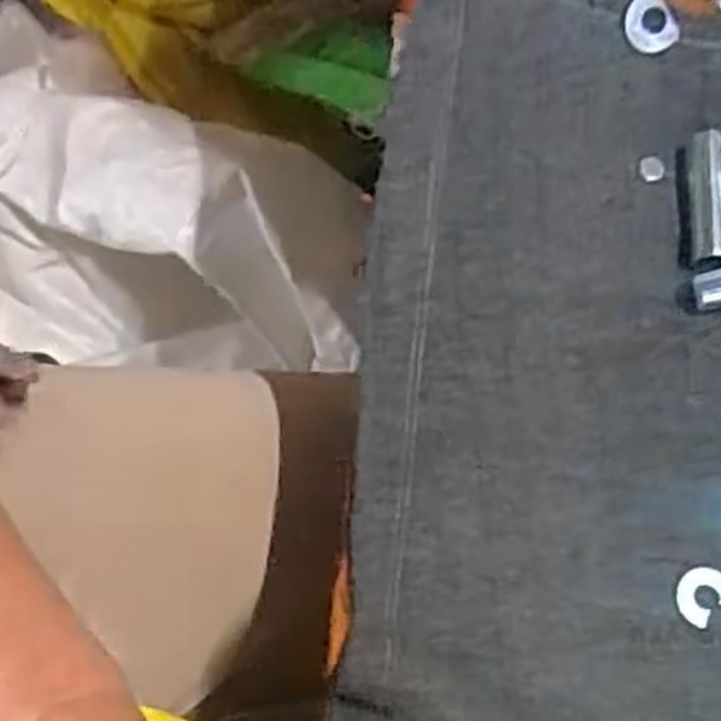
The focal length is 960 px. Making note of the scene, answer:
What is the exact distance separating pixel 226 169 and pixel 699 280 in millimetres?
438

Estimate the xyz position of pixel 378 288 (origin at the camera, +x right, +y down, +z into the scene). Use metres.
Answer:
(0.006, -0.021, 0.312)

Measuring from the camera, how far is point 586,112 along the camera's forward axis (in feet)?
1.097

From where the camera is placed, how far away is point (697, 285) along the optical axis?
312 millimetres

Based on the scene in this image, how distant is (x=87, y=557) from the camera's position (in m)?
0.345

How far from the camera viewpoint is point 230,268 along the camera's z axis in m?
0.665

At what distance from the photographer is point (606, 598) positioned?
279 millimetres

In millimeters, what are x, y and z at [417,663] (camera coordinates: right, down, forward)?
(16, 85, 258)

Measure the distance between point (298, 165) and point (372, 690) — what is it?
576 millimetres

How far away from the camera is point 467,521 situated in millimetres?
280

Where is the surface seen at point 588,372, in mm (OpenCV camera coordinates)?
(72, 5, 307)

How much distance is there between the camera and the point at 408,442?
0.962ft

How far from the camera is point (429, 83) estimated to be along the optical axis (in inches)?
13.00

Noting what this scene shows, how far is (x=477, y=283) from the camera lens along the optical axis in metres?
0.313

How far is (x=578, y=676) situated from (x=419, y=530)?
0.064 metres

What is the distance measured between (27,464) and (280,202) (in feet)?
1.538

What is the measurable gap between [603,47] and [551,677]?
0.207 meters
